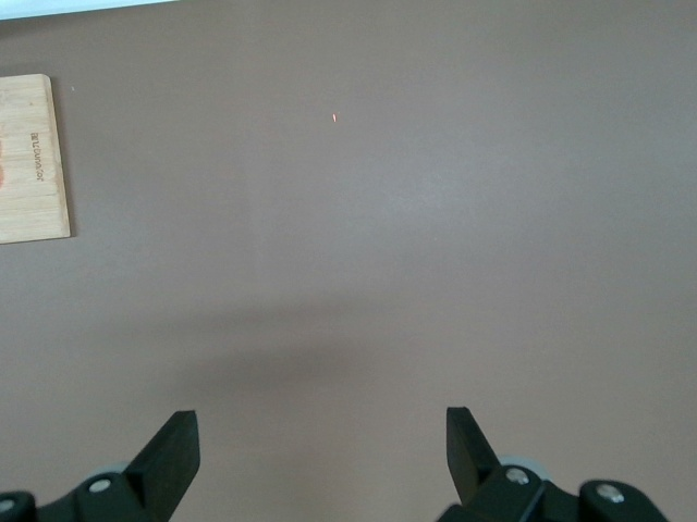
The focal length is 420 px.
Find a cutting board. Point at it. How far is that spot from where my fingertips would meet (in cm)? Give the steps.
Where the fingertips would meet: at (323, 415), depth ≈ 16.4 cm
Cutting board: at (33, 189), depth ≈ 62.9 cm
Ahead = object depth - fingertip depth = 62.9 - 16.4 = 46.5 cm
Right of the fingertips ≈ -46.8 cm
Down from the fingertips ≈ -17.0 cm
Total distance = √(ahead² + right² + down²) = √(46.5² + (-46.8)² + (-17.0)²) = 68.1 cm
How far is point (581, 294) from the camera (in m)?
0.623
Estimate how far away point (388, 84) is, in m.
0.614
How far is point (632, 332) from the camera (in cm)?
62.3
